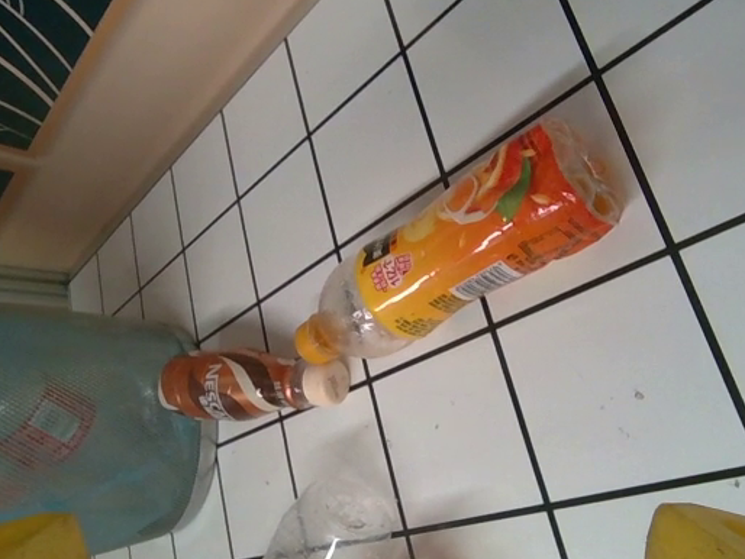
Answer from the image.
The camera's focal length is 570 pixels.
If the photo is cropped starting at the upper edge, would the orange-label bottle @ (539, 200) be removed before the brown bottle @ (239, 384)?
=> yes
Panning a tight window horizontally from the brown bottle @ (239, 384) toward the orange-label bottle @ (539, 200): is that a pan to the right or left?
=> right
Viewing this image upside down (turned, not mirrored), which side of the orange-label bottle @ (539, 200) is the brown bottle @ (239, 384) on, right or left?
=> right
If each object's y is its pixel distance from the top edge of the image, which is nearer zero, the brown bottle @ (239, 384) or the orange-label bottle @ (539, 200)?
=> the orange-label bottle
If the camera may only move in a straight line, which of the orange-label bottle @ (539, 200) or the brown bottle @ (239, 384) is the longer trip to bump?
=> the brown bottle
